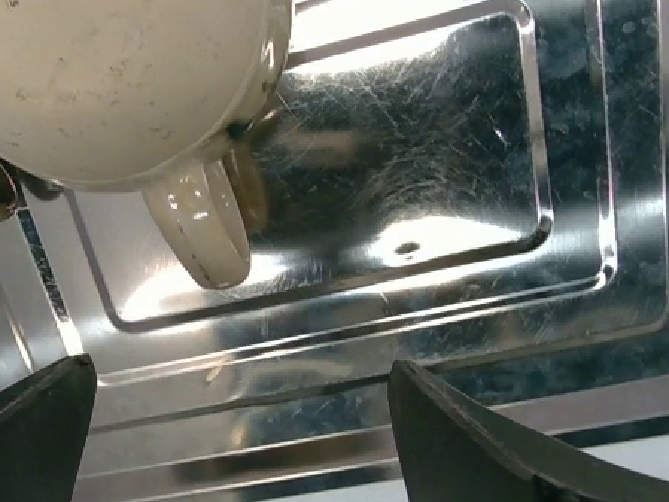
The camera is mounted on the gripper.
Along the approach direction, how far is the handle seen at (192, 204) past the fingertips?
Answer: 4.3 cm
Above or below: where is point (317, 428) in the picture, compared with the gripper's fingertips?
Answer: below
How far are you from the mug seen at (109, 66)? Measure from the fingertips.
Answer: 7.8 cm
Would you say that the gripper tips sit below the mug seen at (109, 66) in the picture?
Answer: yes
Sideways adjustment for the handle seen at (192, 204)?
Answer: 1.4 cm to the left
